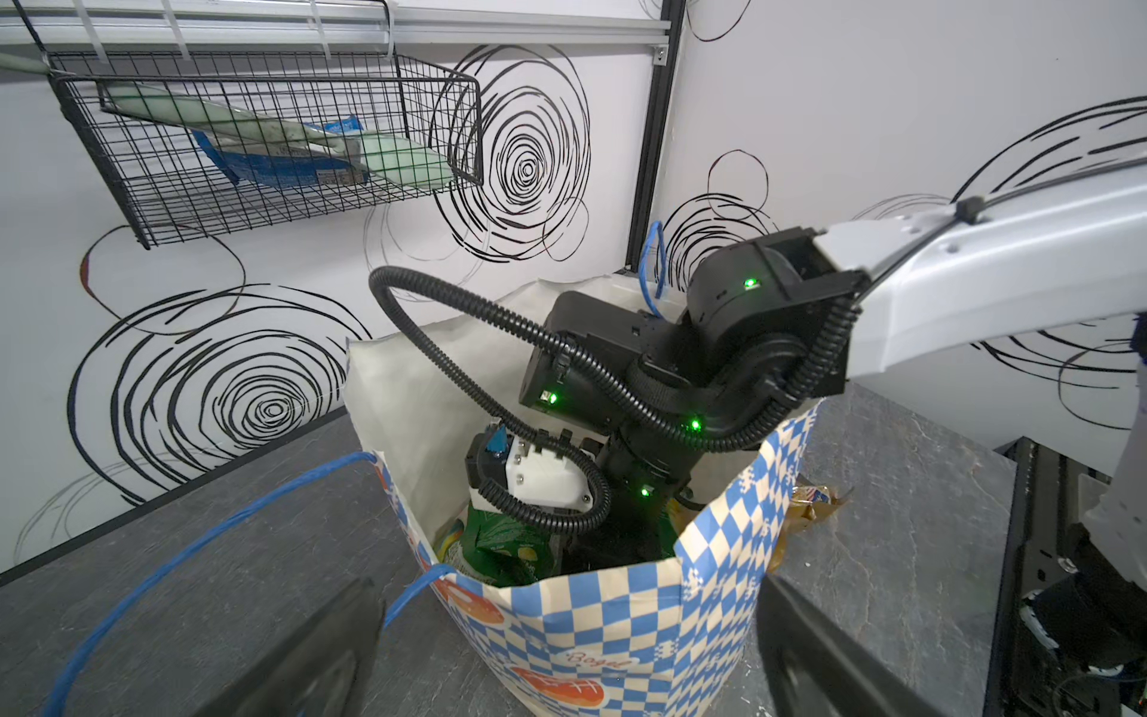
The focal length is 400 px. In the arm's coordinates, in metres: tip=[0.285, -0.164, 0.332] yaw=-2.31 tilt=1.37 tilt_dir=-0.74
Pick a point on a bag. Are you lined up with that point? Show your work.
Bag: pixel (619, 640)
Spot straight below the gripper: below the picture
Offset right in the picture: about 0.027 m
Offset up in the picture: about 0.026 m
Picture right, in the arm's axes = (cos(yaw), sin(yaw)) = (cos(-2.31), sin(-2.31)) = (-0.674, -0.739)
Picture up, in the arm's axes = (-sin(yaw), cos(yaw)) = (0.739, -0.674)
Move = offset right * picture right + offset up * picture up = 0.027 * (-0.674, -0.739) + 0.026 * (0.739, -0.674) = (0.001, -0.037) m
Goal = tip + move = (0.285, -0.164) + (0.001, -0.037) = (0.286, -0.201) m
Distance to move = sqrt(0.001^2 + (-0.037)^2) = 0.037 m
Lined up (within 0.02 m)? 0.037 >= 0.02, so no
